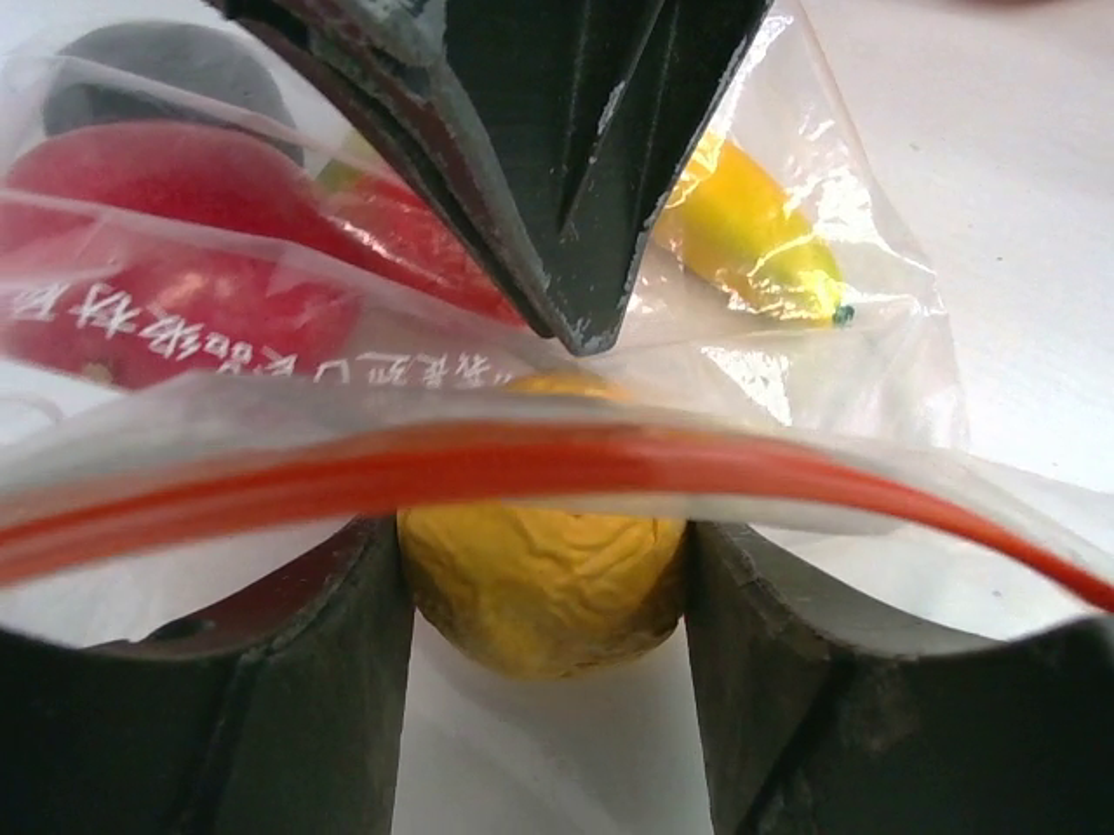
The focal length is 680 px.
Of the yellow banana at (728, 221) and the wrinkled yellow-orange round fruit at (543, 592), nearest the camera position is the wrinkled yellow-orange round fruit.
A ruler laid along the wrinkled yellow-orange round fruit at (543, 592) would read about 4.7 centimeters.
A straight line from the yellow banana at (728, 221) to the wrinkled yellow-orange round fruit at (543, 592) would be 10.9 centimeters long.
